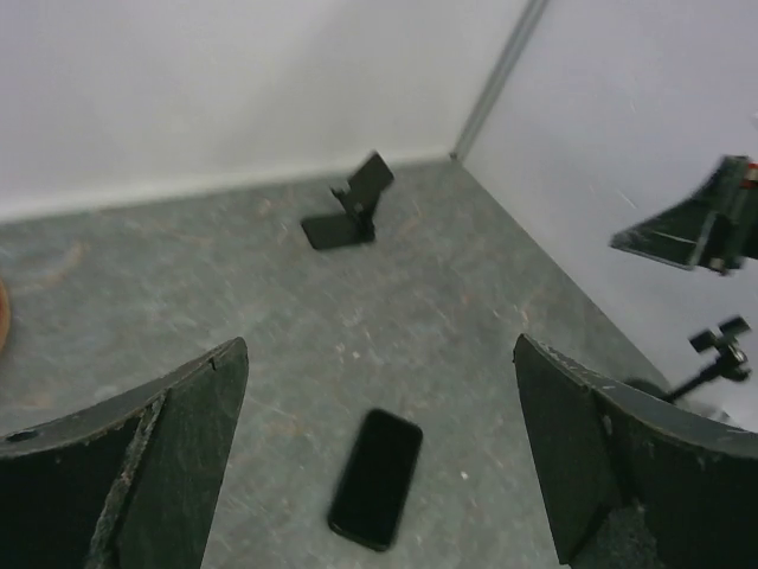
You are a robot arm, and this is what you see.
### is the black phone on the gripper's right side
no

### If we only count the gripper's forward direction, how far is the black phone from the fingertips? Say it as you would aloud.
eight centimetres

